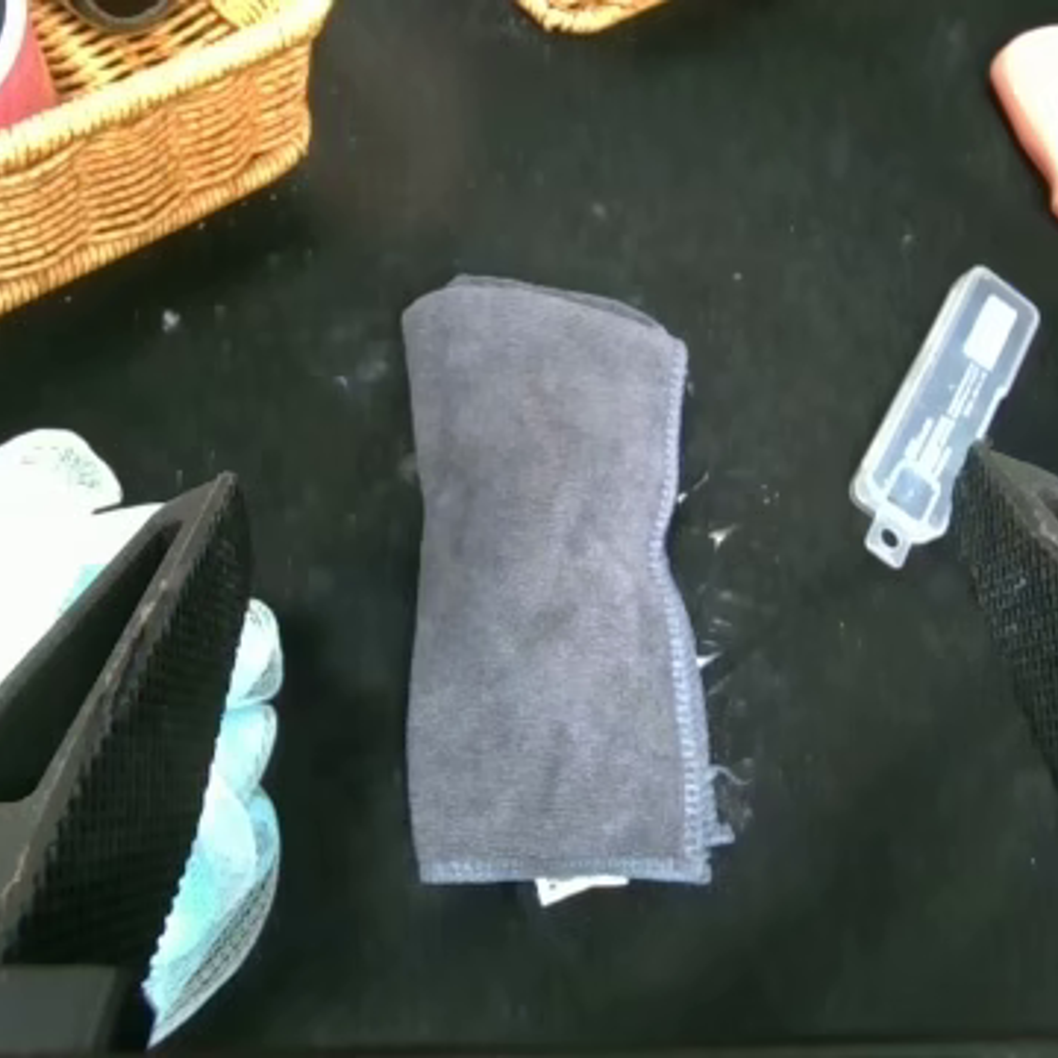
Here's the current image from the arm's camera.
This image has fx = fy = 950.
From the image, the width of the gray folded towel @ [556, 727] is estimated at 8 centimetres.
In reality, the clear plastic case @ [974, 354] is 3 centimetres wide.
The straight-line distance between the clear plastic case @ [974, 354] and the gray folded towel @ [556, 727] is 24 centimetres.
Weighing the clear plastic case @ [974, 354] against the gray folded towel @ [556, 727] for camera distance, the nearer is the gray folded towel.
